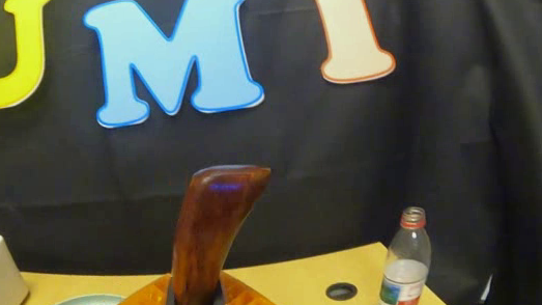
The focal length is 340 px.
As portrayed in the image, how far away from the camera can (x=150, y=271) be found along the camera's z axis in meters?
0.67

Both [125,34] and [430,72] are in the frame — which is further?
[430,72]

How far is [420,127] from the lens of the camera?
67.9cm

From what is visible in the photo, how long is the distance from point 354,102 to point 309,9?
231 millimetres

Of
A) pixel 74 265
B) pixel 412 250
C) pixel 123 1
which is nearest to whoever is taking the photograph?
pixel 412 250

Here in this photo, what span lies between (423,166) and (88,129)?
72.3 cm

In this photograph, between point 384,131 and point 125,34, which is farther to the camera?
point 384,131

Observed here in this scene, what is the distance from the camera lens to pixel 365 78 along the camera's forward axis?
656mm

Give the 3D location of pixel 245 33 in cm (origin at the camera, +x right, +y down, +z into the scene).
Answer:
(-4.2, -26.3, 61.2)

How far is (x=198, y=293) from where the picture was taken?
110 mm

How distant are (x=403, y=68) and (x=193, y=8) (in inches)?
18.33

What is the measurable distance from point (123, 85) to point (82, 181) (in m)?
0.25

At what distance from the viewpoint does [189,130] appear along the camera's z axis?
2.061 ft

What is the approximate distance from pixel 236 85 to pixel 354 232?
17.32 inches

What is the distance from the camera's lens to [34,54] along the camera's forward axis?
21.75 inches

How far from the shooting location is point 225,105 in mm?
629

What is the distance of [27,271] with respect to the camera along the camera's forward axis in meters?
0.63

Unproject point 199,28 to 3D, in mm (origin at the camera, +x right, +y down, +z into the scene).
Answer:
(-131, -276, 598)

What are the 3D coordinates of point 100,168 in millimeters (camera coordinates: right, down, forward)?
(-349, 42, 617)

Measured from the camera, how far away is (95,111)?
1.959 ft

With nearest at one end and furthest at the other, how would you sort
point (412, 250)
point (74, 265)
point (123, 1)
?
point (412, 250) → point (123, 1) → point (74, 265)

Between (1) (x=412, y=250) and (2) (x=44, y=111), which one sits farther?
(2) (x=44, y=111)

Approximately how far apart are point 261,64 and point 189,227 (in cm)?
56.7
